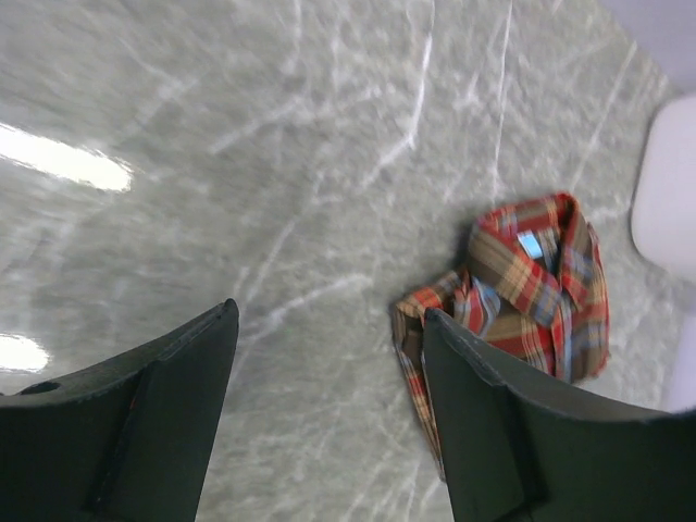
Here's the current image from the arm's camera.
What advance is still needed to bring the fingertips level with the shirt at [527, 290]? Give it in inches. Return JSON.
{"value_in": 5.8}
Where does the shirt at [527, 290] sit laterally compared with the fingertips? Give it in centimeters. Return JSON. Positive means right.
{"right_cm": 16.8}
